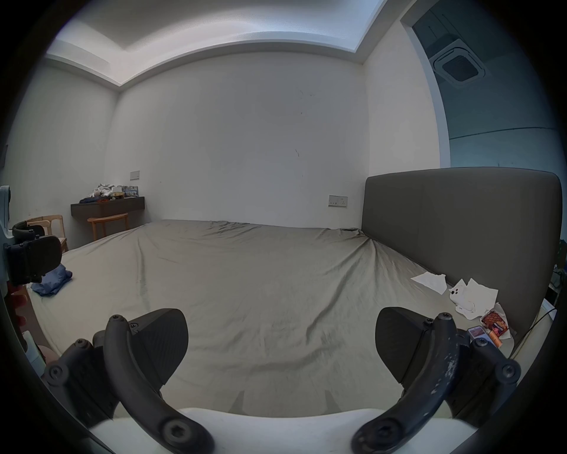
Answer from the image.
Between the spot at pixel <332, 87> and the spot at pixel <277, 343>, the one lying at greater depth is the spot at pixel <332, 87>.
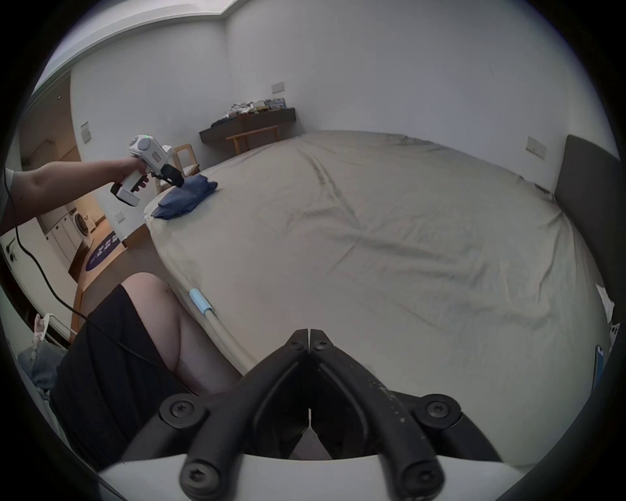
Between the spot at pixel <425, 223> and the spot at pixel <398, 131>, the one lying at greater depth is the spot at pixel <398, 131>.
